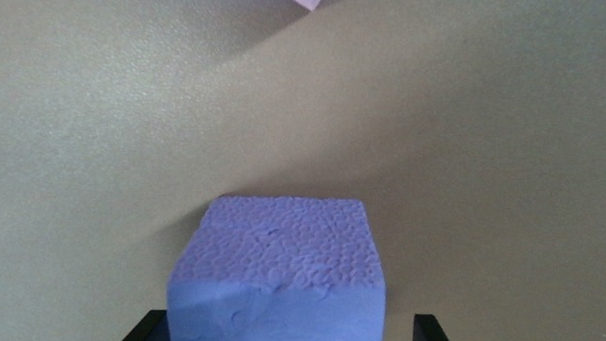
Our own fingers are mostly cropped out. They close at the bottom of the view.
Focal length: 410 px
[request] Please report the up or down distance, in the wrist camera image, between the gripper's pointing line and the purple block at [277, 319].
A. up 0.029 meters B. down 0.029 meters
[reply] A
